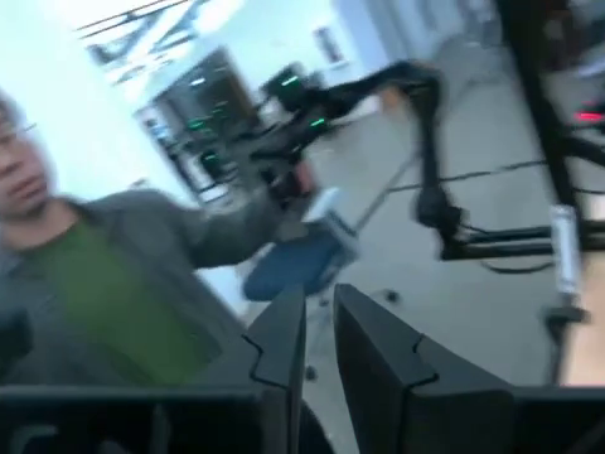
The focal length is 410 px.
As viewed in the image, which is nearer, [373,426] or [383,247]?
[373,426]

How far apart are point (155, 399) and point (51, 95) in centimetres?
321.2

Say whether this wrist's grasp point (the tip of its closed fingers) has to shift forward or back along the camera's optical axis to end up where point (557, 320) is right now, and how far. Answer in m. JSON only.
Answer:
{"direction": "forward", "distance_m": 0.566}

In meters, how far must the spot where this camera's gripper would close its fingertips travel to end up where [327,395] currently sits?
1.972

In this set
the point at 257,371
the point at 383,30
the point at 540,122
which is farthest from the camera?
the point at 383,30

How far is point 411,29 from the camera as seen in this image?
4477 mm

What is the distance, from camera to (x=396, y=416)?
0.068 m

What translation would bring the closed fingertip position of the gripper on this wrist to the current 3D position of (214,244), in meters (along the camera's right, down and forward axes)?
(-0.164, 0.011, 0.623)

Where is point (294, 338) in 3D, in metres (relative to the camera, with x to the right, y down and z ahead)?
(-0.002, 0.020, 0.075)

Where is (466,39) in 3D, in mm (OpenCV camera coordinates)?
(1795, -2046, 4564)

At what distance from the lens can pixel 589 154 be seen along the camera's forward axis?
0.681 meters

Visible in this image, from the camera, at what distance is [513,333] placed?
5.530 ft

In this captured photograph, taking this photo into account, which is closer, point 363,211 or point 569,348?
point 569,348

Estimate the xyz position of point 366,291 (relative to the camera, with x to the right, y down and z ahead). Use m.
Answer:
(0.369, 0.380, 2.419)

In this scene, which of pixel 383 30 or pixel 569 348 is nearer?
pixel 569 348

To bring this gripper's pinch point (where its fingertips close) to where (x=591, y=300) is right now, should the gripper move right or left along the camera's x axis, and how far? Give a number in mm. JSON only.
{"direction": "right", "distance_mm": 462}

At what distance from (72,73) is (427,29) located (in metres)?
3.574

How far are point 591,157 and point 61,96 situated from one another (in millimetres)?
2993

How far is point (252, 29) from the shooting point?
4.283 metres

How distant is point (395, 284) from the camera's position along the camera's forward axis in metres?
2.346

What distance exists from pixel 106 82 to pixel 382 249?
2.289 m

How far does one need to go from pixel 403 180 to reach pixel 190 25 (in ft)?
8.324

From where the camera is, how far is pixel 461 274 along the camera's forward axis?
2146 millimetres

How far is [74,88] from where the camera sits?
275.7 centimetres

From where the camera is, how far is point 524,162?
2.637 m

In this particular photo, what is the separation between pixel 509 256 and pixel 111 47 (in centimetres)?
371.6

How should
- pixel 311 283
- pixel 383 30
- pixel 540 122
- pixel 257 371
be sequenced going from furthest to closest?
pixel 383 30
pixel 311 283
pixel 540 122
pixel 257 371
